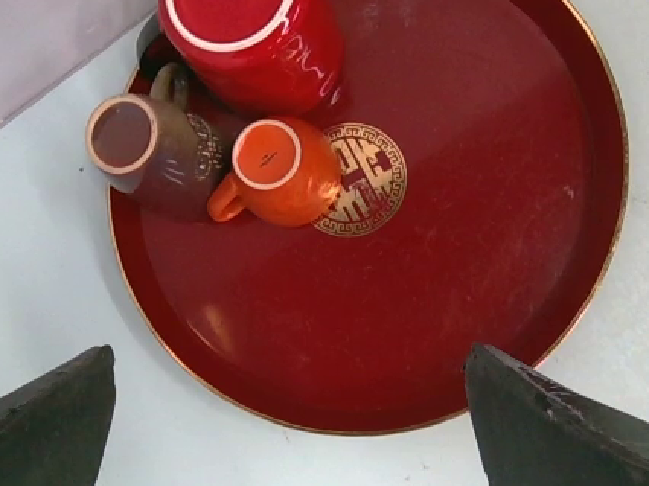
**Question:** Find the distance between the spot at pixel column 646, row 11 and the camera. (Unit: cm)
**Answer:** 35.4 cm

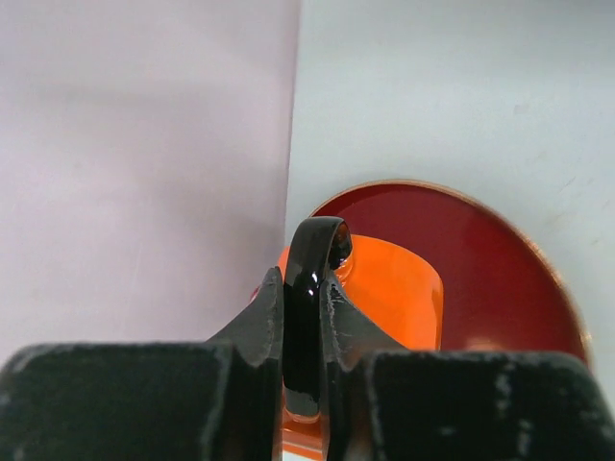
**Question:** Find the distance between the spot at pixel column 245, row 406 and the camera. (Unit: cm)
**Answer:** 4.1 cm

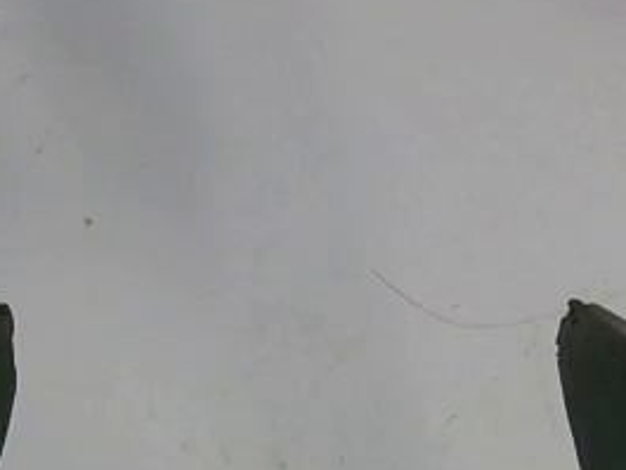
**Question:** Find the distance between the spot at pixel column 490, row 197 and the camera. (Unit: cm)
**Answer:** 29.1 cm

